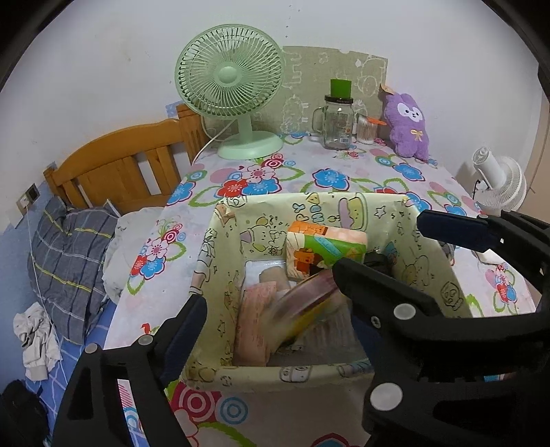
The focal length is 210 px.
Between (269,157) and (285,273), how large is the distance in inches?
13.22

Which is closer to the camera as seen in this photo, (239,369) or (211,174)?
(239,369)

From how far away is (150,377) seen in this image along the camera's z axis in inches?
1.98

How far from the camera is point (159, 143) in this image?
0.552 metres

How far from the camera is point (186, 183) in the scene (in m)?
0.409

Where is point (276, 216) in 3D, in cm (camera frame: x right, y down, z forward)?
(-0.1, -2.2, 19.8)

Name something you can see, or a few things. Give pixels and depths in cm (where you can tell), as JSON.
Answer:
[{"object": "green fan", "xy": [233, 85], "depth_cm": 30.6}, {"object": "wooden bed", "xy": [113, 172], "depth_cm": 60.1}, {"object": "white fan", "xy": [498, 182]}, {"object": "pink folded cloth", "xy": [254, 319], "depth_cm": 17.3}, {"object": "yellow cartoon tissue pack", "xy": [306, 306], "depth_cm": 14.0}, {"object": "pale yellow cartoon-print box", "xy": [219, 247], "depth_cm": 16.8}]

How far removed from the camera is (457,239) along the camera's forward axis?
92 millimetres

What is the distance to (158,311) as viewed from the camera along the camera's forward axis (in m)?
0.213

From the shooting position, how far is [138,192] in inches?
26.99

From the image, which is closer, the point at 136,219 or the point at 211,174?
the point at 211,174

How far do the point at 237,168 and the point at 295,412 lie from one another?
0.438 meters

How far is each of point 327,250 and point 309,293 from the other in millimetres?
48

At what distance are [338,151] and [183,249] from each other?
422 millimetres

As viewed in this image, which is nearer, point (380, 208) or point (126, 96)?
point (380, 208)

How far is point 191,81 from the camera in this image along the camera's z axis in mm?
295

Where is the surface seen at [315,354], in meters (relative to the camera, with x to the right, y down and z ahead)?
(0.033, 0.101, 0.166)

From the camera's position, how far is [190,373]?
0.287 feet
